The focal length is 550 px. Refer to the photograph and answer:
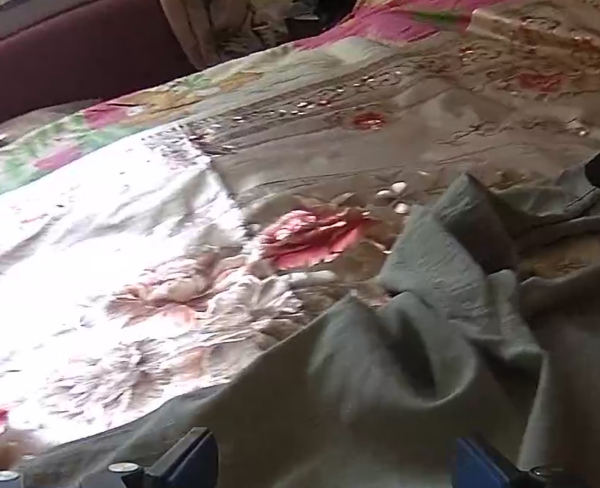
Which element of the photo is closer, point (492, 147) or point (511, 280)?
point (511, 280)

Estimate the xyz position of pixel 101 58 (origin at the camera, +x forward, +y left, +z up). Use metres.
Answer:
(1.927, 0.760, 0.724)

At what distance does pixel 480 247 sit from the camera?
12.09 inches

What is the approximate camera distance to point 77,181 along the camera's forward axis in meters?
0.683

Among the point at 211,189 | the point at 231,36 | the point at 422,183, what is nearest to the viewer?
the point at 422,183

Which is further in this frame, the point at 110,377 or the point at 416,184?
the point at 416,184

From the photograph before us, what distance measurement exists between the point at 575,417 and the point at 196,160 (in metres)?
0.506

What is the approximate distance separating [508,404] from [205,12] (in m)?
2.150

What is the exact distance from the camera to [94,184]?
64.9cm

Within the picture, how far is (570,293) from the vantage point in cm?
27.0

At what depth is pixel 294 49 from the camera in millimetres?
1240

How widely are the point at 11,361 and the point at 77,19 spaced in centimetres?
191.4

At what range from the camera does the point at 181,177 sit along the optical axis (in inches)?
23.22

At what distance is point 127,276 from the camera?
1.401ft

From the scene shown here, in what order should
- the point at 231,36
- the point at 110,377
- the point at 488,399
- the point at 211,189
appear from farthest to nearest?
the point at 231,36 > the point at 211,189 > the point at 110,377 > the point at 488,399

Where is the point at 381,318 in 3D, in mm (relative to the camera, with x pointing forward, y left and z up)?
(258, -39, -35)

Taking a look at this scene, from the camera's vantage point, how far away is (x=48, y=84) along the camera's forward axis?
6.114 feet

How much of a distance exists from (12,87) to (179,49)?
66.2cm

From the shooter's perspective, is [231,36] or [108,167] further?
[231,36]

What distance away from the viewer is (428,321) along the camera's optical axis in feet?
0.809

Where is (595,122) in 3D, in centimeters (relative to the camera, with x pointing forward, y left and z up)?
(55.2, -33.2, 14.8)

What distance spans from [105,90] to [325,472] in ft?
6.652

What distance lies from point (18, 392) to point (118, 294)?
0.117 m
